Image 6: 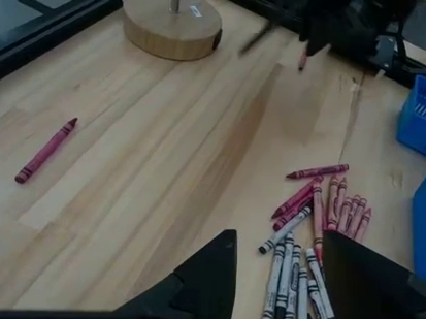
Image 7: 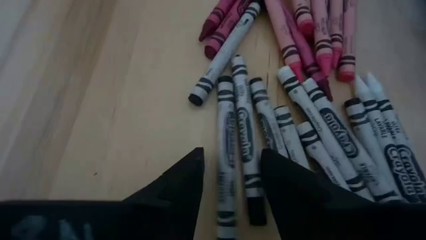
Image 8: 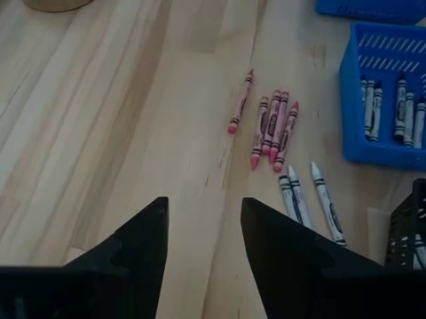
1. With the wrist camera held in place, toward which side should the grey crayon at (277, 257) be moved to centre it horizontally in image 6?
left
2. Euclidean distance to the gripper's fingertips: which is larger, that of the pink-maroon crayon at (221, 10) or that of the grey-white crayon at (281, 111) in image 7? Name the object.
the pink-maroon crayon
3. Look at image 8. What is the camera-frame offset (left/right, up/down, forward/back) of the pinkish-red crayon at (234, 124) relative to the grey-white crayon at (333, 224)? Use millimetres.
left: 86 millimeters, up: 101 millimeters, forward: 51 millimeters
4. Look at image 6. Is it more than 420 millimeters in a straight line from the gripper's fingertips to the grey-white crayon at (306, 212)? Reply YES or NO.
NO
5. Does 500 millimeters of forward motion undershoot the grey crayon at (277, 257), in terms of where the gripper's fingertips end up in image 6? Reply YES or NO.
NO
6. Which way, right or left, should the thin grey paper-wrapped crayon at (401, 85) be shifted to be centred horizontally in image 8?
left
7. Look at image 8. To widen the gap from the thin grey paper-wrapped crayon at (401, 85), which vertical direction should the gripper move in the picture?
down
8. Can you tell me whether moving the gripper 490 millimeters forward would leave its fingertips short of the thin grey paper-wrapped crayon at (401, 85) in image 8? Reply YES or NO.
NO
